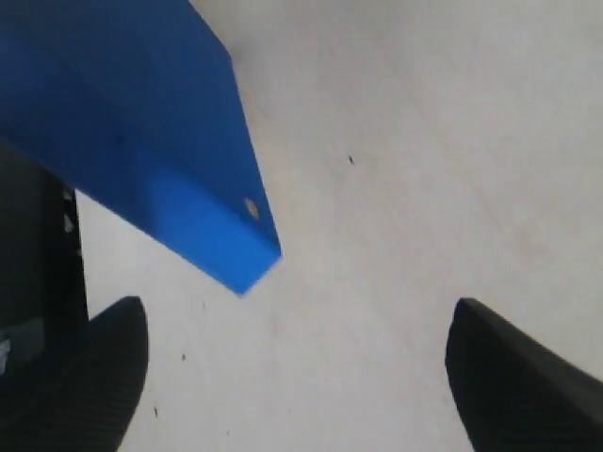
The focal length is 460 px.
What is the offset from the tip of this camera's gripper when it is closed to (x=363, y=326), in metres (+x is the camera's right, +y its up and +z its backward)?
(0.026, -0.017, -0.067)

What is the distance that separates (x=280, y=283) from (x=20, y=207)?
0.25 meters

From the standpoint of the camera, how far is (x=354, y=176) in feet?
0.67

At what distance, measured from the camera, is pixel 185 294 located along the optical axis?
0.24m

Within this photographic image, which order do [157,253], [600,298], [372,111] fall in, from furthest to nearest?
[157,253], [372,111], [600,298]

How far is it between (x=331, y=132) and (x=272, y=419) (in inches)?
5.11

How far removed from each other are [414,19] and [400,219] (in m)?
0.09

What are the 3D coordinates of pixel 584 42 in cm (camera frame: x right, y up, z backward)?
(10.0, 5.8, -16.5)

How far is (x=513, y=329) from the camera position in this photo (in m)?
0.10

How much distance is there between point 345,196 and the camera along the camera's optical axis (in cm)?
20.5

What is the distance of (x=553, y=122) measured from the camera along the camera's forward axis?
0.544 ft

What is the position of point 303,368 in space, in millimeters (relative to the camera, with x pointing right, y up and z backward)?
(2, -69, -198)

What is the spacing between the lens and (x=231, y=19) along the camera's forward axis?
27.6cm

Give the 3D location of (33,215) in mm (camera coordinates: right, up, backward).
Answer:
(-201, -7, -353)

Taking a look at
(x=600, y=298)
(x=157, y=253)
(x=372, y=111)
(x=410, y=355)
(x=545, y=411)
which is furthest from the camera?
(x=157, y=253)

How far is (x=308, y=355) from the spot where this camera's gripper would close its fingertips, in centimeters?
8.4

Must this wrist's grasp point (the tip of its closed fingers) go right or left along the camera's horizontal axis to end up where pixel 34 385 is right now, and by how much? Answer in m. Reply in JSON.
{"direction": "left", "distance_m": 0.043}

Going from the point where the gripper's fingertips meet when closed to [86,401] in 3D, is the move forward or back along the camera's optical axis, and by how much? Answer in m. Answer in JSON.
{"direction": "back", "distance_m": 0.031}

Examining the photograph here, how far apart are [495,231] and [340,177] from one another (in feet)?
0.23

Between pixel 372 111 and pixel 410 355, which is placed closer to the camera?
pixel 410 355

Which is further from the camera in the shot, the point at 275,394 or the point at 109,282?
the point at 109,282

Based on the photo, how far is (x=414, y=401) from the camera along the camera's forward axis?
170 mm

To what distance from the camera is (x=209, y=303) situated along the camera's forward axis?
0.769ft

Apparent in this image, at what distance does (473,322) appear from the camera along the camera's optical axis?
10.3cm

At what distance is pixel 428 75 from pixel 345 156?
0.159 ft

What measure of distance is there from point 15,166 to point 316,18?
0.877 feet
